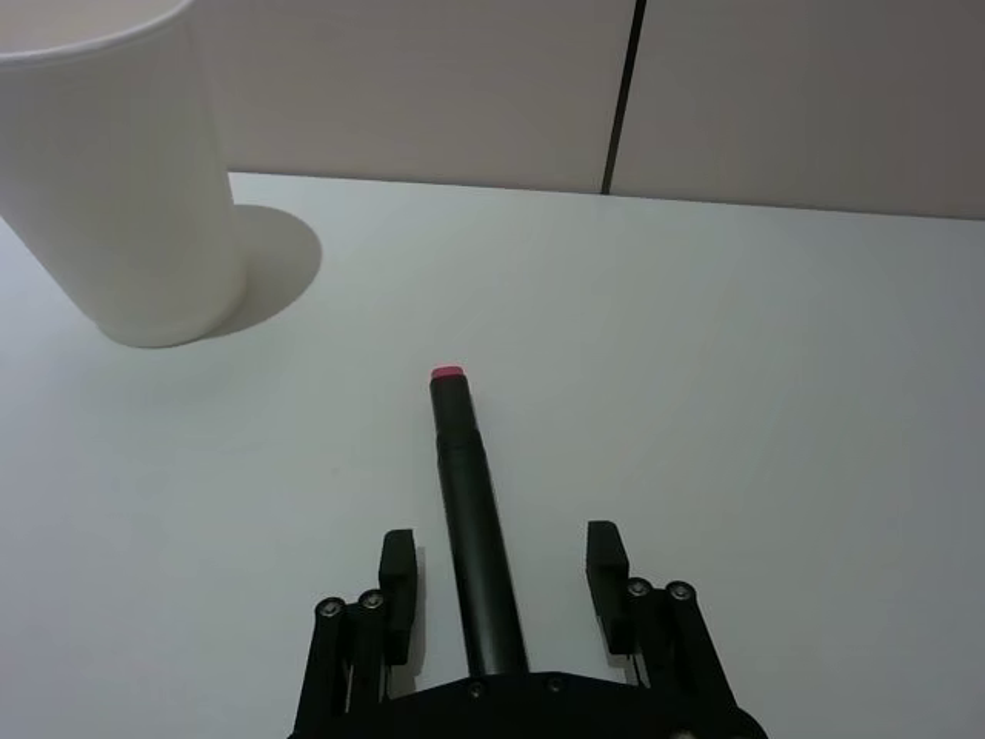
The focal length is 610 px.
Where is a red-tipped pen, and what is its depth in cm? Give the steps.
Location: (465, 493)
Edges: (449, 526), (498, 517)
Size in pixels = √((498 − 449)² + (526 − 517)²) = 50 px
Physical size ≈ 1.5 cm
Distance = focal length × physical size ÷ size in pixels = 610 × 1.5 ÷ 50 = 18.3 cm
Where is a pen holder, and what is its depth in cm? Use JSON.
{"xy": [116, 185], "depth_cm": 18.0}
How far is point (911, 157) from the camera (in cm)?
28.4
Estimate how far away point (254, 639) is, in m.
0.179
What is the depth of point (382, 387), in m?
0.232
